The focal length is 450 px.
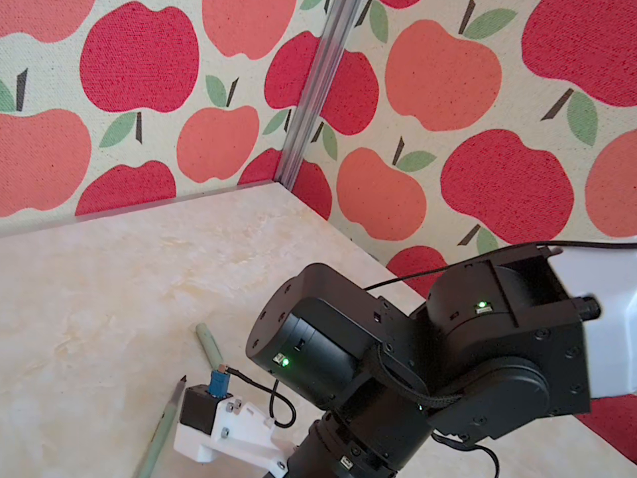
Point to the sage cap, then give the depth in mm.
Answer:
(210,347), 481 mm

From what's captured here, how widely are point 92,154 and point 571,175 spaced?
0.66 m

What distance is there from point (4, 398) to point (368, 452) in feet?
1.03

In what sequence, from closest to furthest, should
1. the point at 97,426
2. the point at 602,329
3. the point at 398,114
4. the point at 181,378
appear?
1. the point at 602,329
2. the point at 97,426
3. the point at 181,378
4. the point at 398,114

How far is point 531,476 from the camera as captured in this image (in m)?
0.54

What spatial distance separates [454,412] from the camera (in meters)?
0.24

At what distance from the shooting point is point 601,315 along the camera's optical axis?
229 millimetres

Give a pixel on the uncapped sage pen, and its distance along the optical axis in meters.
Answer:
(157, 439), 0.370 meters

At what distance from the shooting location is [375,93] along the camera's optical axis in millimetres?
837

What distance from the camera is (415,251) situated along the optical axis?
0.84 metres

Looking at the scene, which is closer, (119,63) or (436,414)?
(436,414)

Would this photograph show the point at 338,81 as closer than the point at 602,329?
No

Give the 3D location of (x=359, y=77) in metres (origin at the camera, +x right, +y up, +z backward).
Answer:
(0.063, 0.265, -0.851)

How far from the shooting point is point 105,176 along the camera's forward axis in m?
0.62

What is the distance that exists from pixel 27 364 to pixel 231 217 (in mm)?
406

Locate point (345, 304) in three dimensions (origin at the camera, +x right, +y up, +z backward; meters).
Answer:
(0.013, -0.035, -0.255)

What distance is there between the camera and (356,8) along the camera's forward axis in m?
0.83

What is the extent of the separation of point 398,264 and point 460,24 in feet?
1.20

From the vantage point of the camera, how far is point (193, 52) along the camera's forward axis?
25.56 inches
